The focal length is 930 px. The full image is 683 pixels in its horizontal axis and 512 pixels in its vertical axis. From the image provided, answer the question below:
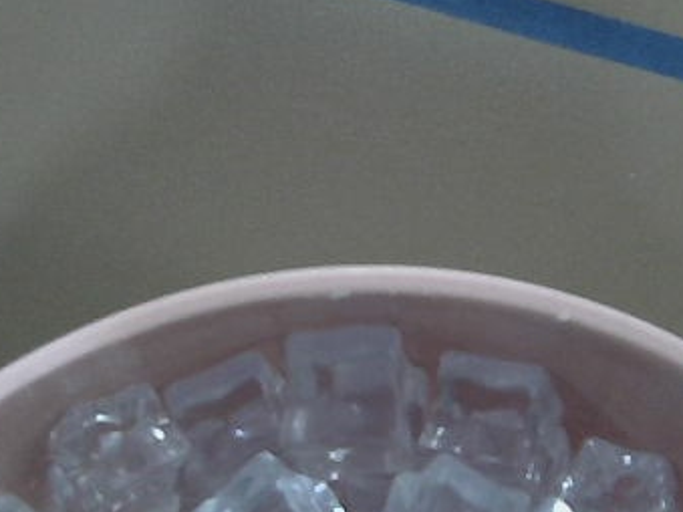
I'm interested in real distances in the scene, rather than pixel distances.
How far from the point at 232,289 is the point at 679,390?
7.3cm

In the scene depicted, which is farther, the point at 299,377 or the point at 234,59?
the point at 234,59

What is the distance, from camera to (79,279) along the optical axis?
0.733ft

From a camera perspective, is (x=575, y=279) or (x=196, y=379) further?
(x=575, y=279)

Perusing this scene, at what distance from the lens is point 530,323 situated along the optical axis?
14.4 centimetres

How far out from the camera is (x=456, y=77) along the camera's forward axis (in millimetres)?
228

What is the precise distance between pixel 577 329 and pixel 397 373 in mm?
51

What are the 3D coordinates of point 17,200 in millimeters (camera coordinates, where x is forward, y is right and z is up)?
(222, -77, 13)

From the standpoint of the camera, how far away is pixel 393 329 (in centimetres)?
17.7

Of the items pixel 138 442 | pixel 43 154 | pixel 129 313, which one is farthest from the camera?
pixel 43 154

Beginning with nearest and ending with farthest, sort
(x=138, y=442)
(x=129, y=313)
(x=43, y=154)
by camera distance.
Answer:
1. (x=129, y=313)
2. (x=138, y=442)
3. (x=43, y=154)

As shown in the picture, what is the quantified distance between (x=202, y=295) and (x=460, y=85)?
121 millimetres

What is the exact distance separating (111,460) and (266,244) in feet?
0.227

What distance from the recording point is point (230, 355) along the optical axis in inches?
7.27

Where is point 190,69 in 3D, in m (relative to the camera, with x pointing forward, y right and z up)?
(0.223, -0.036, 0.045)

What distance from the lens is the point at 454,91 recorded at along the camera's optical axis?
0.228 meters

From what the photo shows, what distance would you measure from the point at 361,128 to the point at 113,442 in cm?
9.6

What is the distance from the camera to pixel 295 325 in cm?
17.8

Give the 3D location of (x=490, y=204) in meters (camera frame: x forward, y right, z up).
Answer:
(0.230, 0.037, 0.013)

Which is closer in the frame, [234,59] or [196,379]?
[196,379]

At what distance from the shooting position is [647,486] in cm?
18.5

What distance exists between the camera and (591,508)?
0.600 feet
